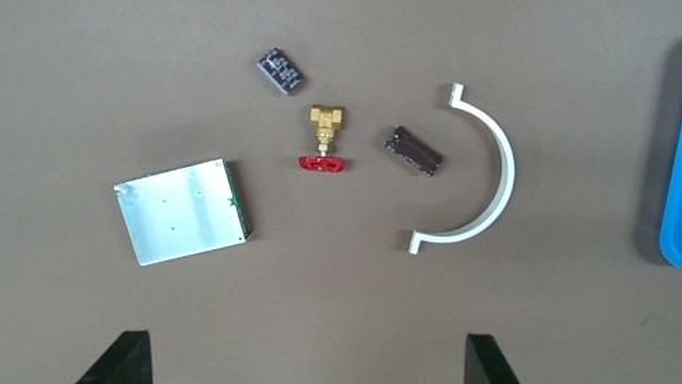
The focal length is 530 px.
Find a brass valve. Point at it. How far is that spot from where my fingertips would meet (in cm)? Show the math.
Where the fingertips would meet: at (307, 363), depth ≈ 16.4 cm
Brass valve: at (326, 117), depth ≈ 58.9 cm
Ahead = object depth − fingertip depth = 58.9 − 16.4 = 42.5 cm
Right of the fingertips ≈ -0.6 cm
Down from the fingertips ≈ -11.0 cm
Distance = √(ahead² + right² + down²) = √(42.5² + (-0.6)² + (-11.0)²) = 43.9 cm
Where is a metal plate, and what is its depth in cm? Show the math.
Position in the image: (182, 211)
Edge pixels: (126, 226), (236, 199)
Span in the image = √((236 − 126)² + (226 − 199)²) = 113 px
Actual span ≈ 13.1 cm
Depth = focal length × actual span ÷ span in the image = 530 × 13.1 ÷ 113 = 61.4 cm
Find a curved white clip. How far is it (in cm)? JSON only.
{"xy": [491, 214], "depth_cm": 60.0}
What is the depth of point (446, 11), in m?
0.59
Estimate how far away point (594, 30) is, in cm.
58.6
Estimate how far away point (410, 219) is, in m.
0.63
